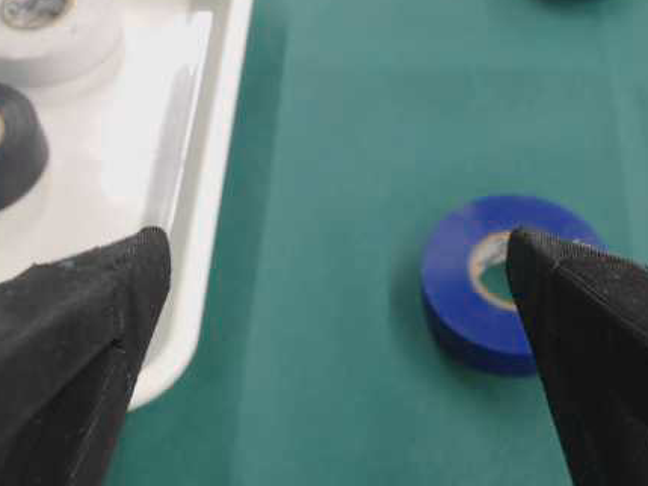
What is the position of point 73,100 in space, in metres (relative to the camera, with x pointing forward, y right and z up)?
(0.470, -0.123, 0.070)

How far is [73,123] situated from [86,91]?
21 mm

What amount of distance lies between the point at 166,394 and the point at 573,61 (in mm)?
255

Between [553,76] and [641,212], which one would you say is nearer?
[641,212]

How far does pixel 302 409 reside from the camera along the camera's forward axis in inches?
14.71

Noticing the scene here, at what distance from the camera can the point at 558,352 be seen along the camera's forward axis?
0.470 ft

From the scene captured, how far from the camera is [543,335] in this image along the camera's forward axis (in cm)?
14.9

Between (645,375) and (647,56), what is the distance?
1.300 feet

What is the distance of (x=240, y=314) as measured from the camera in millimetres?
398

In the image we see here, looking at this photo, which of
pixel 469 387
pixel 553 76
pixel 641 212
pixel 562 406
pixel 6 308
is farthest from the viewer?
pixel 553 76

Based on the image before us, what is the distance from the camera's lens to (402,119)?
0.46m

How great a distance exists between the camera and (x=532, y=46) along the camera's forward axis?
479 mm

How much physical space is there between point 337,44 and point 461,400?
203 millimetres

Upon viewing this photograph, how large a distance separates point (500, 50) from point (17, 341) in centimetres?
40.6

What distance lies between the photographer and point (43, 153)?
44.1cm

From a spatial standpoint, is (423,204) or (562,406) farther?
(423,204)

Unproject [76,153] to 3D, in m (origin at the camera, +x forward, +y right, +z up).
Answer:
(0.450, -0.116, 0.042)

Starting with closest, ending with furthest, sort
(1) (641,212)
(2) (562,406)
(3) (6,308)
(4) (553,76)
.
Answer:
(3) (6,308)
(2) (562,406)
(1) (641,212)
(4) (553,76)

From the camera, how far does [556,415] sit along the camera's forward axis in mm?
143

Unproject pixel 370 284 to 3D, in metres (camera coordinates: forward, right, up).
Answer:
(0.404, 0.020, -0.017)

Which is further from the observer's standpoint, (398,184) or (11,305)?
(398,184)

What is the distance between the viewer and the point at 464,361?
379 millimetres

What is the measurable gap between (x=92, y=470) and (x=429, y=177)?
0.32 meters
